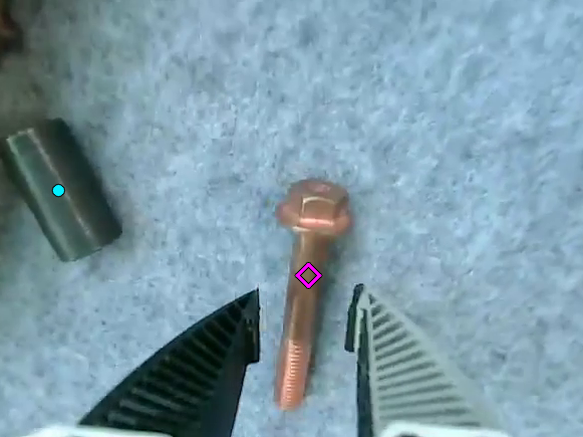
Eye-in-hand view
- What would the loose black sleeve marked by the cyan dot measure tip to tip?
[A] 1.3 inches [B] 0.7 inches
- [A]
